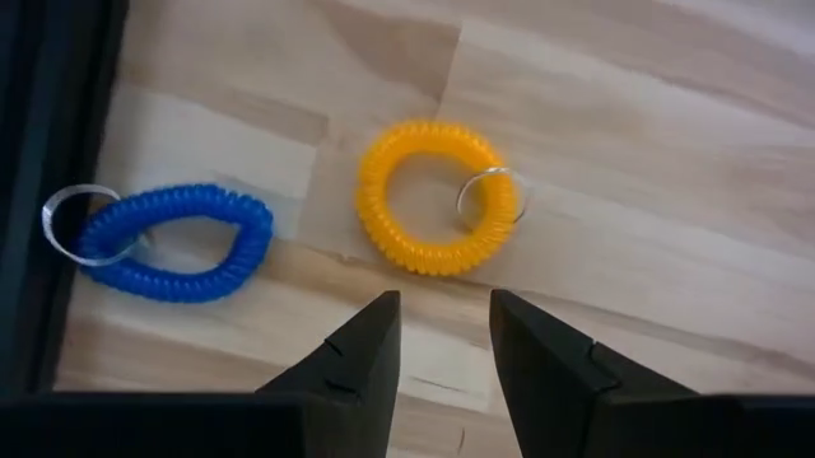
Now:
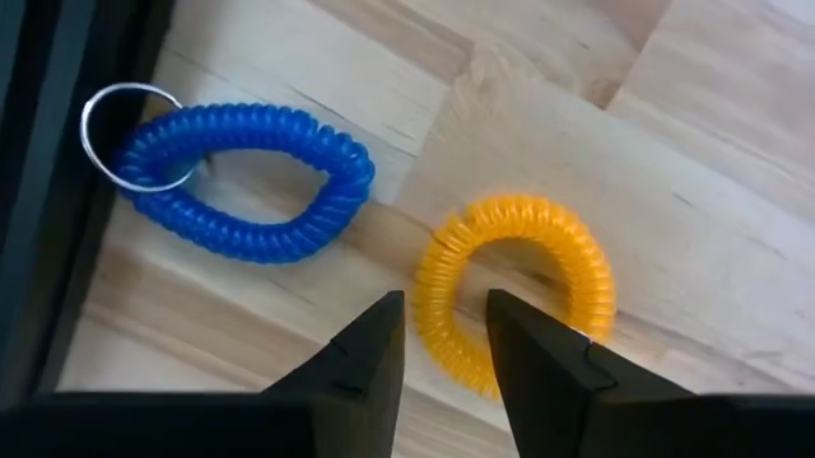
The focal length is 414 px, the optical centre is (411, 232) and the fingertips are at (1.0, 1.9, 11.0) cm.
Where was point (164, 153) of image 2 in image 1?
[112, 233]
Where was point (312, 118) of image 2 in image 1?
[219, 188]
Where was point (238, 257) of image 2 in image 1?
[181, 301]
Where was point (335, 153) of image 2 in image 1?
[240, 209]
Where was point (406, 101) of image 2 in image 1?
[289, 163]
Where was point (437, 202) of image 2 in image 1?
[328, 231]
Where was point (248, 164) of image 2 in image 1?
[179, 230]
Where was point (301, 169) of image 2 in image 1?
[219, 227]
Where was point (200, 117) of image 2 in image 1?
[135, 202]
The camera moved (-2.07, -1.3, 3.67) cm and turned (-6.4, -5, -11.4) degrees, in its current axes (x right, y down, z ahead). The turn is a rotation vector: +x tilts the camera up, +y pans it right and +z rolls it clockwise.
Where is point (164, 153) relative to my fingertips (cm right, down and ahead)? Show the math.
In image 1: (112, 233)
Lens distortion: small
Corrected for the turn = (112, 233) rotated by (6.4, 5, 11.4) degrees = (170, 135)
Disparity in y = 135 − 153 = -18 px
Pixels from centre = 135 − 232 = -97 px
Depth = (focal length × move down − pixels from centre × move ahead) / disparity = (414 × (-1.3) − (-97) × 3.67) / (-18) = (-538.2 − (-355.99)) / (-18) = -182.21 / (-18) = 10.1 cm
Right of the camera = (x − centre x) × depth / focal length = (164 − 411) × 10.1 / 414 = -6.0 cm
Down from the camera = (y − centre y) × depth / focal length = (153 − 232) × 10.1 / 414 = -1.9 cm
From the fingertips = (right, down, depth) − fingertips = (-6.0, -1.9, 10.1) − (1.0, 1.9, 11.0) = (-7.0, -3.8, -0.9) cm
Between the fingers? no
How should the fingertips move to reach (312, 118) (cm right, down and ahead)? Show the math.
In image 1: (219, 188)
Lens distortion: small
Corrected for the turn = (219, 188) rotated by (6.4, 5, 11.4) degrees = (274, 110)
Disparity in x = 274 − 312 = -38 px
Pixels from centre = 274 − 411 = -137 px
Depth = (focal length × move right − pixels from centre × move ahead) / disparity = (414 × (-2.07) − (-137) × 3.67) / (-38) = (-856.98 − (-502.79)) / (-38) = -354.19 / (-38) = 9.3 cm
Right of the camera = (x − centre x) × depth / focal length = (312 − 411) × 9.3 / 414 = -2.2 cm
Down from the camera = (y − centre y) × depth / focal length = (118 − 232) × 9.3 / 414 = -2.6 cm
From the fingertips = (right, down, depth) − fingertips = (-2.2, -2.6, 9.3) − (1.0, 1.9, 11.0) = (-3.2, -4.5, -1.7) cm
Between the fingers? no
